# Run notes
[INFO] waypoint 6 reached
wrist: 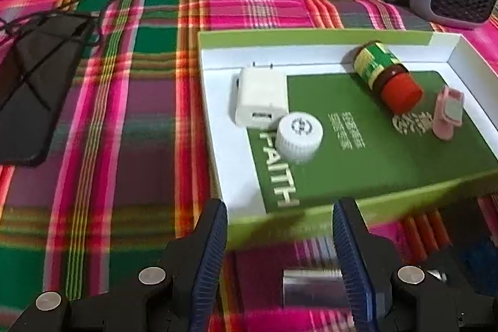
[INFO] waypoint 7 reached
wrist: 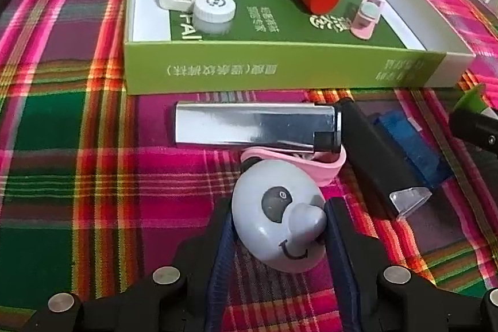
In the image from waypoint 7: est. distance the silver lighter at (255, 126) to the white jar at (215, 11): 9 centimetres
